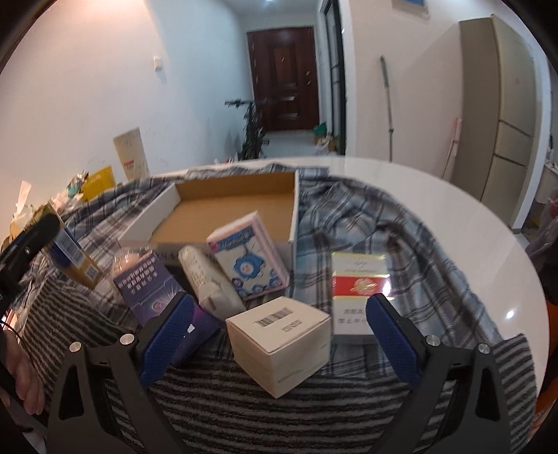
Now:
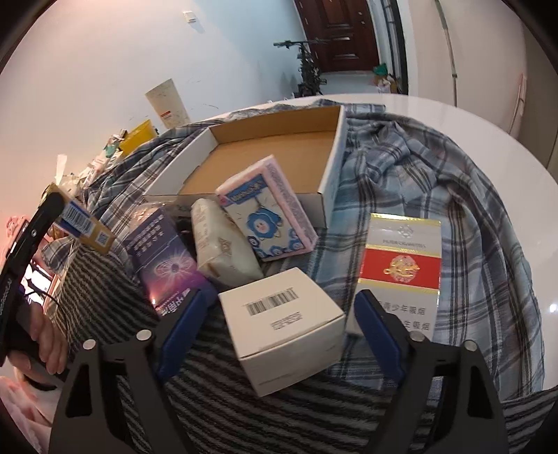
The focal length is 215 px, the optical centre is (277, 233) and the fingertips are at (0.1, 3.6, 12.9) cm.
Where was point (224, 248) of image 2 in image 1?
[219, 286]
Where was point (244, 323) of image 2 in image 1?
[259, 332]
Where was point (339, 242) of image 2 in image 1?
[305, 280]
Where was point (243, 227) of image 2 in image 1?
[229, 271]
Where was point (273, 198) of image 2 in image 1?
[258, 245]
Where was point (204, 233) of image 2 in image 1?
[200, 273]
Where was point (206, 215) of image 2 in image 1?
[198, 260]
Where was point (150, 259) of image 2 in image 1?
[147, 296]
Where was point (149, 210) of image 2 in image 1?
[132, 253]
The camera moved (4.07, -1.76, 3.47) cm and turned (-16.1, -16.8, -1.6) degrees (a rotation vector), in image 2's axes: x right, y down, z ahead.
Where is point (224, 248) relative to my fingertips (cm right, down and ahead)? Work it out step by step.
In image 1: (219, 286)
Lens distortion: small
Corrected for the turn = (219, 286) rotated by (16.1, 16.8, 1.6) degrees = (284, 223)
Parallax in x = 284 − 224 = 60 px
Pixels from centre = 284 − 277 = 7 px
Depth = (focal length × move right − pixels from centre × move ahead) / parallax = (215 × 4.07 − 7 × 3.47) / 60 = (875.05 − 24.29) / 60 = 850.76 / 60 = 14.2 cm
Right of the camera = (x − centre x) × depth / focal length = (224 − 277) × 14.2 / 215 = -3.5 cm
Down from the camera = (y − centre y) × depth / focal length = (248 − 233) × 14.2 / 215 = 1.0 cm
Offset = (right, down, depth) − fingertips = (-3.5, 1.0, 14.2) − (0.1, 3.6, 12.9) = (-3.6, -2.6, 1.3) cm
If I closed now, would that point be between the fingertips? no
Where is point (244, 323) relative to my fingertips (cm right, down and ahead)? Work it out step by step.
In image 1: (259, 332)
Lens distortion: small
Corrected for the turn = (259, 332) rotated by (16.1, 16.8, 1.6) degrees = (320, 267)
Parallax in x = 320 − 244 = 76 px
Pixels from centre = 320 − 277 = 43 px
Depth = (focal length × move right − pixels from centre × move ahead) / parallax = (215 × 4.07 − 43 × 3.47) / 76 = (875.05 − 149.21) / 76 = 725.84 / 76 = 9.6 cm
Right of the camera ≈ -1.6 cm
Down from the camera ≈ 4.3 cm
Offset = (right, down, depth) − fingertips = (-1.6, 4.3, 9.6) − (0.1, 3.6, 12.9) = (-1.7, 0.7, -3.3) cm
If I closed now, would that point be between the fingertips? maybe
